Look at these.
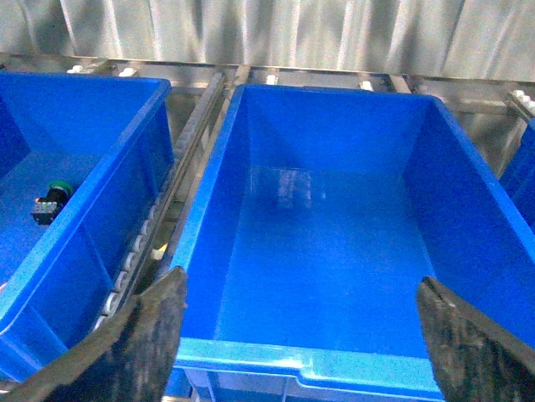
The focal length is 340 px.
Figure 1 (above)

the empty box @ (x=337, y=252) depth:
54.4 cm
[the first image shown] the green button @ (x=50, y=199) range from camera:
56.1 cm
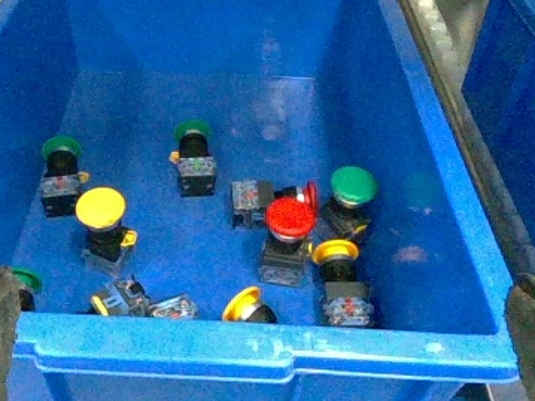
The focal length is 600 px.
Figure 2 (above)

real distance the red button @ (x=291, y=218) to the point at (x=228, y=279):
7.6 cm
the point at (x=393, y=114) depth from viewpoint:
49.6 cm
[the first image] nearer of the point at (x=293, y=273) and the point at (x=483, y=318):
the point at (x=483, y=318)
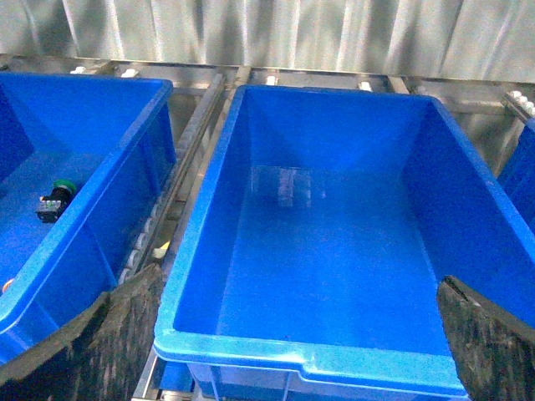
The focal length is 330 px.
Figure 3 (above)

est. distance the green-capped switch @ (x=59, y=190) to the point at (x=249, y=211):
33.6 cm
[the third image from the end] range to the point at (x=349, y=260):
53.3 cm
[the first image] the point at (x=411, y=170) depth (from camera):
65.7 cm
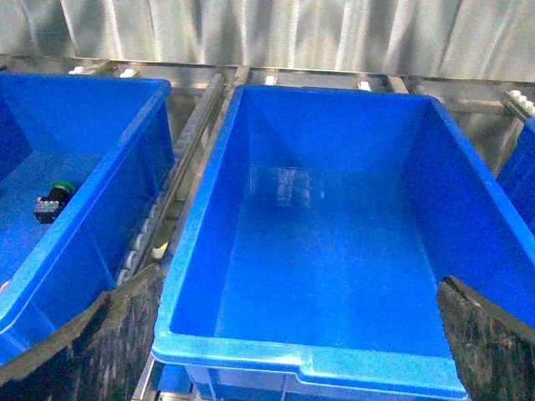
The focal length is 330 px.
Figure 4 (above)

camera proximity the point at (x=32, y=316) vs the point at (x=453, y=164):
the point at (x=32, y=316)
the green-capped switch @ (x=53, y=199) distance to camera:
56.1 cm
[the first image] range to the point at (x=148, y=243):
53.2 cm
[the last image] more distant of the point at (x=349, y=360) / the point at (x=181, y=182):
the point at (x=181, y=182)
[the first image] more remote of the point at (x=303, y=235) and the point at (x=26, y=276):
the point at (x=303, y=235)
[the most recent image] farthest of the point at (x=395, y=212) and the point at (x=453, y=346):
the point at (x=395, y=212)
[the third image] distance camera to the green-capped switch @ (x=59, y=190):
57.8 cm
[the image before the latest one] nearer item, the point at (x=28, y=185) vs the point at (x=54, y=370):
the point at (x=54, y=370)
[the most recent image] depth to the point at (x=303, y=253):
54.1 cm
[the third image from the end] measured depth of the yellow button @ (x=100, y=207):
49.6 cm
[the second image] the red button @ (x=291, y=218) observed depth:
50.2 cm
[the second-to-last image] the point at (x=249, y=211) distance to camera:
62.0 cm
